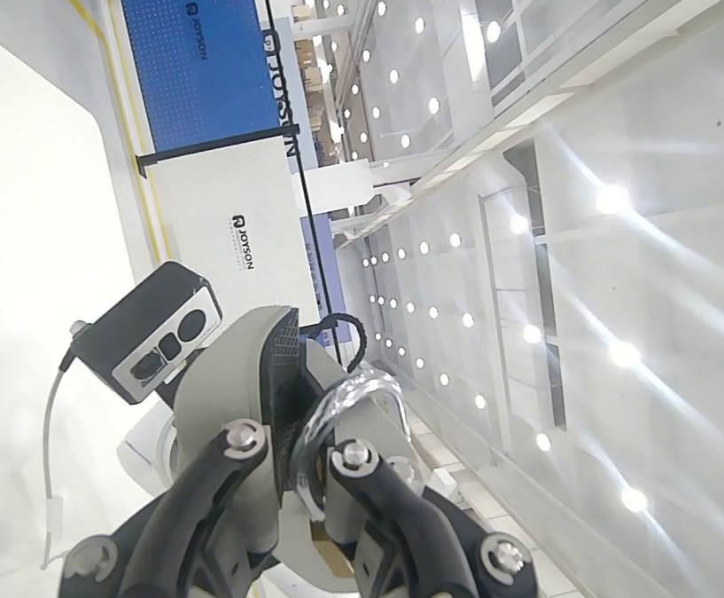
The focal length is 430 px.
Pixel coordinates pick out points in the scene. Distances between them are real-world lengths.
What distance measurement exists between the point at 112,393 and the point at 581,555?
644.3cm

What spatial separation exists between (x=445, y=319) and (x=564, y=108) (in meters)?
3.516

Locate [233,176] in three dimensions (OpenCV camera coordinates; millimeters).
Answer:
(-924, -885, 3064)

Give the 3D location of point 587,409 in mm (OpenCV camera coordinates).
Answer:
(2551, 1254, 4946)

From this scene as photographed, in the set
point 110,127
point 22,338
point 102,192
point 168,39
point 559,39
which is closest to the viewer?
point 22,338

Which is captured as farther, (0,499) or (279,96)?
(279,96)

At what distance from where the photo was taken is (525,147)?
17.827 ft

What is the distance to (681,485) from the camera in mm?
4059

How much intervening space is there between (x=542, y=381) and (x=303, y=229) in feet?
12.782

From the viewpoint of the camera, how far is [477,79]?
536.9 centimetres

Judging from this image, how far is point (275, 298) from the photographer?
3.143 m

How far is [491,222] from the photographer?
596.9cm

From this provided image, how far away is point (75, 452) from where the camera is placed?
1.264ft

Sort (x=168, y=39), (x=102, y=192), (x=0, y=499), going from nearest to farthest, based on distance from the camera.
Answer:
(x=0, y=499), (x=102, y=192), (x=168, y=39)

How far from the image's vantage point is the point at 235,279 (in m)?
3.102

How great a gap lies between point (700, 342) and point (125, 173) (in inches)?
185.36

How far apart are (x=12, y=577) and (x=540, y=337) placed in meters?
5.836

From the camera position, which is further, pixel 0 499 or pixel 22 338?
pixel 22 338

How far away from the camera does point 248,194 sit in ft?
10.133

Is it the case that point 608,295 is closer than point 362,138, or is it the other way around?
point 608,295

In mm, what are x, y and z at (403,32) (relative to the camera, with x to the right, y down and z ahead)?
(569, -3725, 6378)

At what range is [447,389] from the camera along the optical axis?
7.524m

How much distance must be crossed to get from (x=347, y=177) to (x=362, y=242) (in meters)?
1.707
